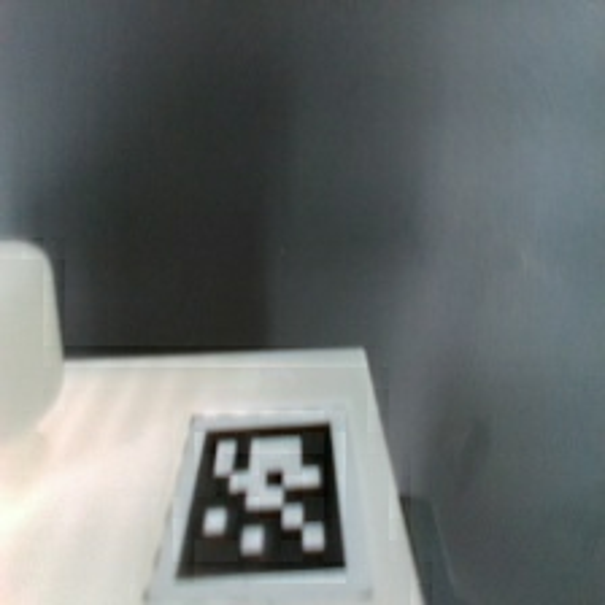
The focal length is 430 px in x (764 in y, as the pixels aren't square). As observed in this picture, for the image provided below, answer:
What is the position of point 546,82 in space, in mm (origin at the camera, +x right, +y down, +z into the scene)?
(63, -32, 113)

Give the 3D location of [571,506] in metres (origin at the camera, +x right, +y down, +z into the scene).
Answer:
(0.084, 0.037, 0.136)

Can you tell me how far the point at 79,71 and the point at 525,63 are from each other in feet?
0.368

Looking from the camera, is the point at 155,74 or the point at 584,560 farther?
the point at 584,560

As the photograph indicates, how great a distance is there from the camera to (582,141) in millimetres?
117

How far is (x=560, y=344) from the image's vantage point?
126 mm

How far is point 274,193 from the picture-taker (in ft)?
0.368

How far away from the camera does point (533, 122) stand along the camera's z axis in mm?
115

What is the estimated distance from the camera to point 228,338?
0.118m

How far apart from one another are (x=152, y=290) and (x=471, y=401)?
0.093 meters

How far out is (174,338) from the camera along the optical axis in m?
0.117

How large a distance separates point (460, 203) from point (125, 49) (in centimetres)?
8.9

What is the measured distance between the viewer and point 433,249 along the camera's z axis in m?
0.118

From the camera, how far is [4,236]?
0.357 feet

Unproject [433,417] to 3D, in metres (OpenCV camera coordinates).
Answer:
(0.038, 0.020, 0.127)

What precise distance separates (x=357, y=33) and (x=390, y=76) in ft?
0.034

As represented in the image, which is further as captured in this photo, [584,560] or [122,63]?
[584,560]

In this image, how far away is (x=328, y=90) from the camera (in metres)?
0.109

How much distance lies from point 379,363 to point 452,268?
25 mm

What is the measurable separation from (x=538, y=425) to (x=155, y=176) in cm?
11.8
